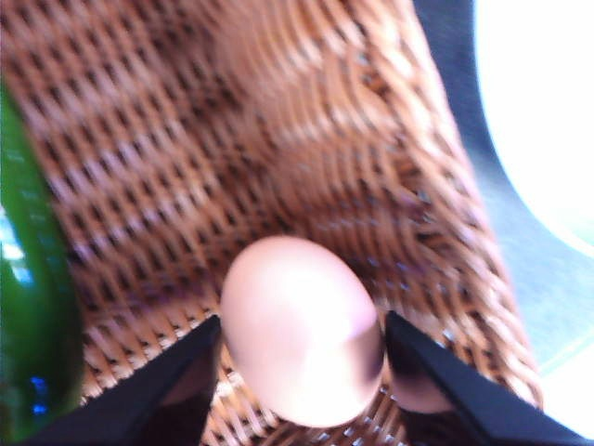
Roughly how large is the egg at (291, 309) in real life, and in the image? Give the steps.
True span ≈ 5.3 cm
Endpoints: (257, 241), (347, 421)
Span in pixels = √((347 − 257)² + (421 − 241)²) = 201 px
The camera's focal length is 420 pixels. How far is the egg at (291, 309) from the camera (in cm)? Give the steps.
Distance from the camera = focal length × true span / span in pixels = 420 × 5.3 / 201 = 11.1 cm
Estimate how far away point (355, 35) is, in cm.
9.5
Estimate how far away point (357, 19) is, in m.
0.09
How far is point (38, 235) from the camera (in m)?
0.10
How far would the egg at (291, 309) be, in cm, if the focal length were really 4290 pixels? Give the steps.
Distance from the camera = focal length × true span / span in pixels = 4290 × 5.3 / 201 = 113.1 cm
